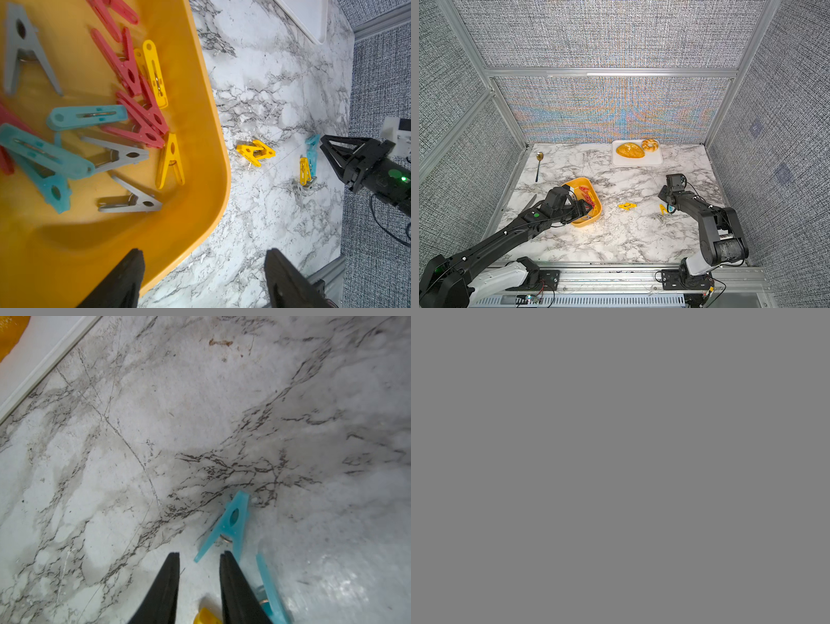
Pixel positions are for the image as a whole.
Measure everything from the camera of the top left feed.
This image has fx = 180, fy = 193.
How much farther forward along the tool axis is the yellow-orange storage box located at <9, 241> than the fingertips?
1.2 cm
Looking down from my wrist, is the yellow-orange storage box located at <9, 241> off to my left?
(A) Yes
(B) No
A
